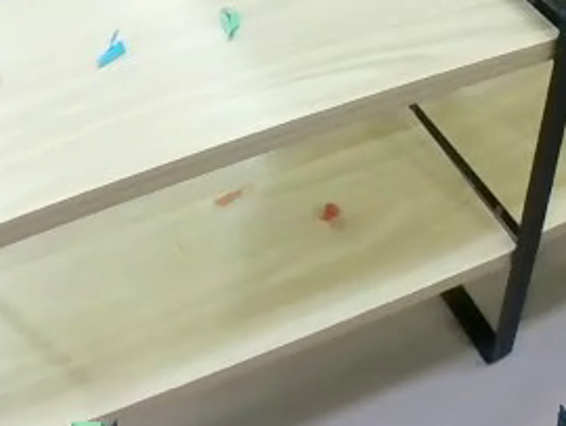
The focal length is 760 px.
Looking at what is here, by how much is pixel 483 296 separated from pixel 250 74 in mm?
387

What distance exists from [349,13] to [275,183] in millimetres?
194

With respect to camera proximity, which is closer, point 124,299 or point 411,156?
point 124,299

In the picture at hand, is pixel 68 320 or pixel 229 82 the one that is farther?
pixel 68 320

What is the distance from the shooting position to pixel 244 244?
533mm

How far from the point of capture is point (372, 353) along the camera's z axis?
0.644 m

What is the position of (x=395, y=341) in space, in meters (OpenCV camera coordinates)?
(0.097, 0.111, 0.648)

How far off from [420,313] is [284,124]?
0.365m

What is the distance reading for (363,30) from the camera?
0.385 meters

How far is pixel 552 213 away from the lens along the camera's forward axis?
520 mm

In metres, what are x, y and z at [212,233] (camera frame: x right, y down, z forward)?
(-0.050, 0.015, 0.542)

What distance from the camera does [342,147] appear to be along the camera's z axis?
58.5cm

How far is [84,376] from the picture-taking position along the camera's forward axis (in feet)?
1.558

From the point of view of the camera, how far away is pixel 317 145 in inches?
23.24

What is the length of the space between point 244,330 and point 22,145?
19.9 cm

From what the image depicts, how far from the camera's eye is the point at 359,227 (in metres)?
0.532

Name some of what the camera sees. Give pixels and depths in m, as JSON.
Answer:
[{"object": "shelves", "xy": [279, 32], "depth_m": 0.389}]

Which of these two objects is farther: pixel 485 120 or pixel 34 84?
pixel 485 120
